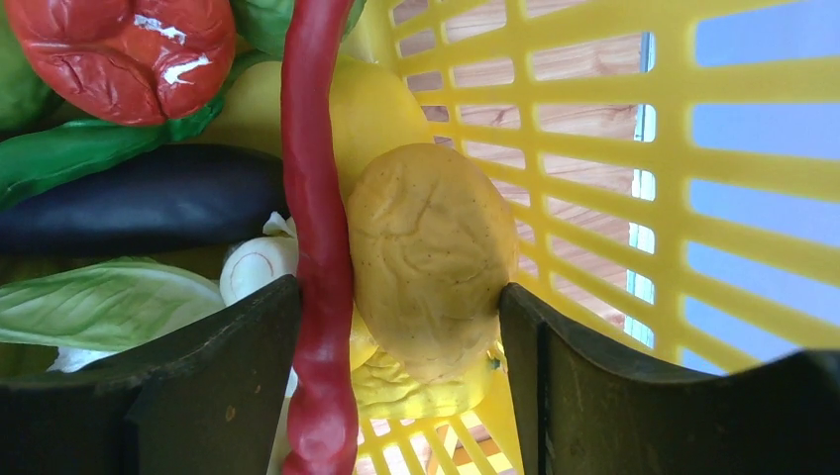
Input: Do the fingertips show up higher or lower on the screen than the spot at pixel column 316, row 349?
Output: higher
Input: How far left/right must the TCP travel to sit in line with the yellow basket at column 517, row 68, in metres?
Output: 0.038 metres to the right
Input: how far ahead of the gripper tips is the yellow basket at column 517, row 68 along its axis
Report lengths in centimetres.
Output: 4.3 centimetres
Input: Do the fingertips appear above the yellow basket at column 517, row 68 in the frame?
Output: no
